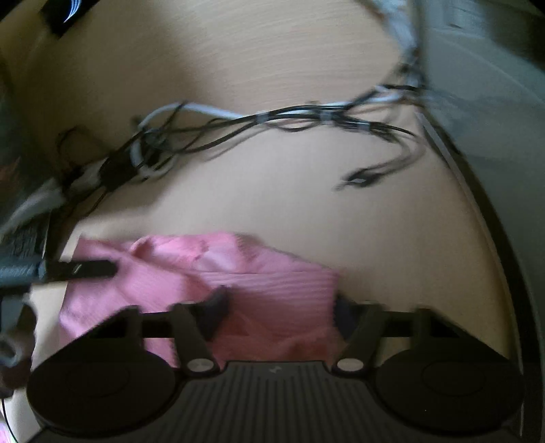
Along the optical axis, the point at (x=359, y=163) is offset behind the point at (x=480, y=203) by 4 inches.
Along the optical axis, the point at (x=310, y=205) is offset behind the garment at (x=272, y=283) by 4 inches.
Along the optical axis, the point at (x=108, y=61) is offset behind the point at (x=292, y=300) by 5 inches.
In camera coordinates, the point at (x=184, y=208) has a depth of 11 inches.
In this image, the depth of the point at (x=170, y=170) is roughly 14 inches.
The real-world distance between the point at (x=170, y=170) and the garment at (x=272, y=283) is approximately 12 inches.
